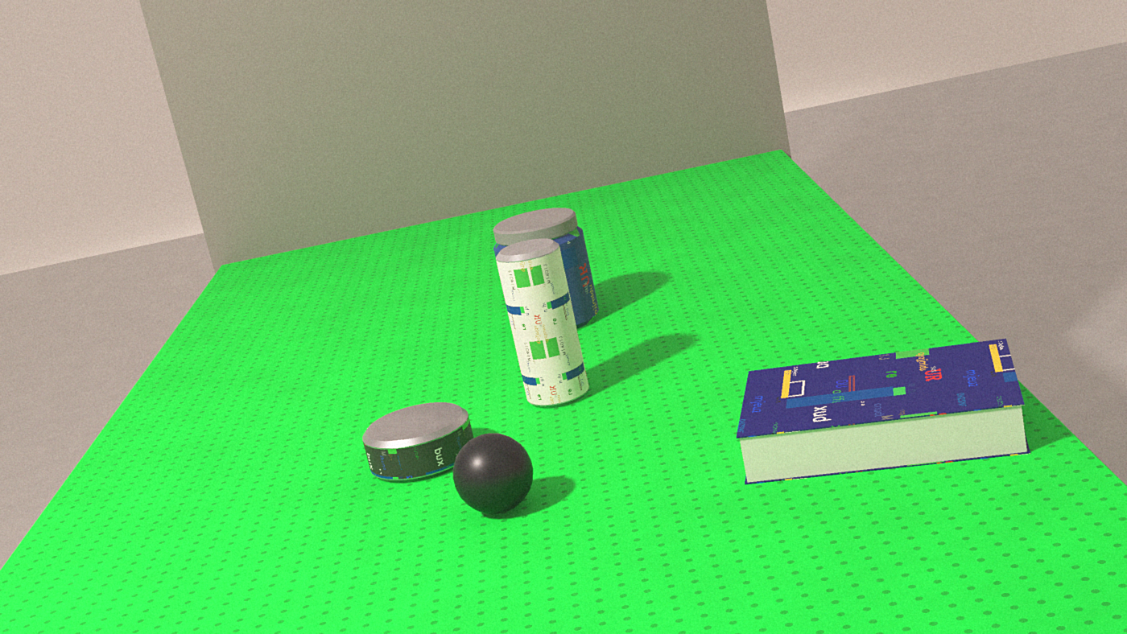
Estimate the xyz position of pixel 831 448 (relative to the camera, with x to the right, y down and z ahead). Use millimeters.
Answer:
(179, 88, 1014)

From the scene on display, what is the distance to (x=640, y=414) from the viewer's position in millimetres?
1200

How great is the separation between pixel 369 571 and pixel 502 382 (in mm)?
353

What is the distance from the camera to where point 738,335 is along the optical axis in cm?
133.7

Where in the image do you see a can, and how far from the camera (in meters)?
(417, 442), 1.148 meters

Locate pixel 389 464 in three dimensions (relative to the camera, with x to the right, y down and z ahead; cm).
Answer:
(-13.3, 11.3, 115.7)

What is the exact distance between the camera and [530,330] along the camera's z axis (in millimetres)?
1234

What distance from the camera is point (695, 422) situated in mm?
1159

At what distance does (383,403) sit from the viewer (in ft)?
4.45

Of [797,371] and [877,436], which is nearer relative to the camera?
[877,436]

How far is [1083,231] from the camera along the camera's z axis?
3.51 meters

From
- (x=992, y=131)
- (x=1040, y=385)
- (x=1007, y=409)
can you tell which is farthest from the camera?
(x=992, y=131)

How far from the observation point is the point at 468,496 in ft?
3.44

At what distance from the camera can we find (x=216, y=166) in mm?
2033

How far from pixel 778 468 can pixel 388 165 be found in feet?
3.70

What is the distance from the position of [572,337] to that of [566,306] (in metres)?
0.03

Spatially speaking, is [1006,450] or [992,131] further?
[992,131]

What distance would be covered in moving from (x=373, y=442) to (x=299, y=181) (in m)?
0.95
